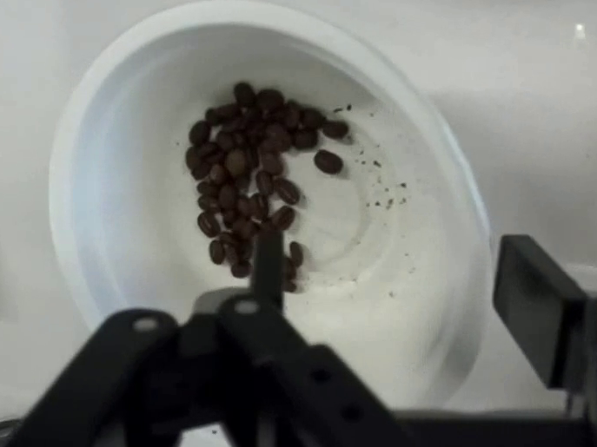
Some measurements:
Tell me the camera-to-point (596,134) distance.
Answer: 20.1 centimeters
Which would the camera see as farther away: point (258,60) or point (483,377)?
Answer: point (483,377)
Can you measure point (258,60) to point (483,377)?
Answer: 14.3 centimeters
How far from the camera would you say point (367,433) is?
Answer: 8.4 centimeters
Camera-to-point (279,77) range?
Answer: 21.9 centimeters
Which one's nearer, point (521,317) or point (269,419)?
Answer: point (269,419)
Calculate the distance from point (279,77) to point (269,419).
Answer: 14.3 centimeters
